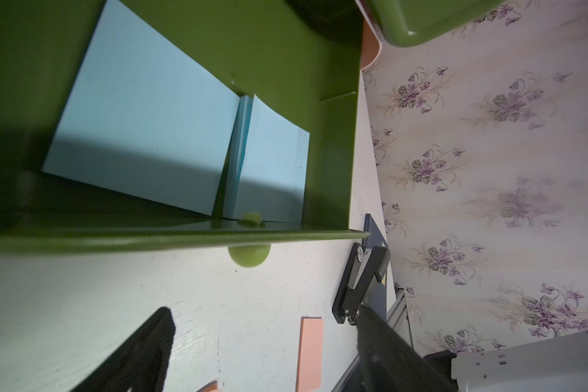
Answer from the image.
The fingertips would draw even with the light blue sticky note seen at (142, 136) after a forward move of 4.9 centimetres.
The horizontal and vertical correction to target the light blue sticky note seen at (142, 136) is 6.5 centimetres left and 6.2 centimetres up.
